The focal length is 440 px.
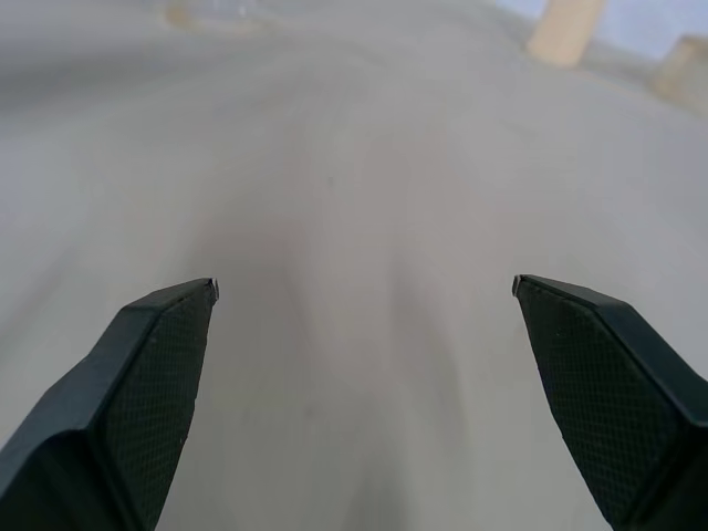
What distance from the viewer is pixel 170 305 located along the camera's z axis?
7.7 cm

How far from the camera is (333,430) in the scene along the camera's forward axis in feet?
0.419

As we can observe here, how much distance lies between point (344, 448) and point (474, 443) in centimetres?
3.9

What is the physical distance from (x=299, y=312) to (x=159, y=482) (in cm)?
9.1

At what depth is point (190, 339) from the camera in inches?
3.37

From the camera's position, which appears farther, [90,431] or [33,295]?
[33,295]

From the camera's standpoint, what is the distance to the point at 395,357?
0.494 ft

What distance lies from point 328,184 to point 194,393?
0.156 m

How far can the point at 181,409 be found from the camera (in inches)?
3.10

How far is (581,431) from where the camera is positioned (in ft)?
0.248

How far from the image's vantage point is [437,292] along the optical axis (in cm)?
17.6

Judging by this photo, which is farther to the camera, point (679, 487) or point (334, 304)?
point (334, 304)

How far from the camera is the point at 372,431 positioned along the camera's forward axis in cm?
13.0

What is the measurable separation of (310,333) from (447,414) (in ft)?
0.172

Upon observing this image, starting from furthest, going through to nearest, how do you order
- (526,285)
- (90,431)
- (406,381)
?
(406,381) > (526,285) > (90,431)

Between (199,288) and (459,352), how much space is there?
9.8 cm

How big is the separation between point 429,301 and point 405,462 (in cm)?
6.6

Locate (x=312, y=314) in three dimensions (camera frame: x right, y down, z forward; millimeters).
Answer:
(-14, 19, 159)

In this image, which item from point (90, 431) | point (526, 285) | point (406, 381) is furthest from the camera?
point (406, 381)

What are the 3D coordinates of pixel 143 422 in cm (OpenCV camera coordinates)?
(-3.1, 2.4, 6.6)

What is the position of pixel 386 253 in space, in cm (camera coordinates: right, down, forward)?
(1.6, -0.4, 19.1)

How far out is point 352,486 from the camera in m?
0.117

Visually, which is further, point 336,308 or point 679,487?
point 336,308
